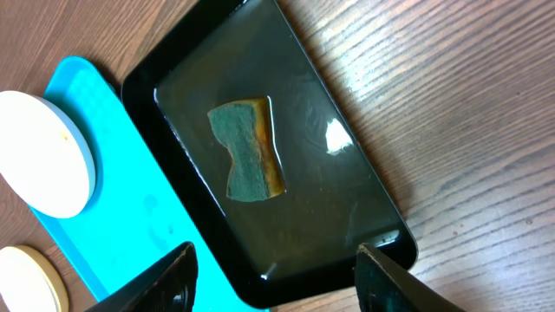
Give me the range from the camera to the turquoise plastic tray near <132, 224>.
A: 39.0 cm
B: 73.8 cm
C: 20.6 cm
A
right of the claw: the turquoise plastic tray near <132, 224>?
A: No
B: Yes
A
In the left-right direction, how far is the black tray near <284, 239> from the fingers? Report lengths in cm.
0.8 cm right
Forward gap along the gripper's axis between gripper tips and the black tray near <284, 239>?
A: 5.3 cm
B: 9.2 cm
C: 16.1 cm
C
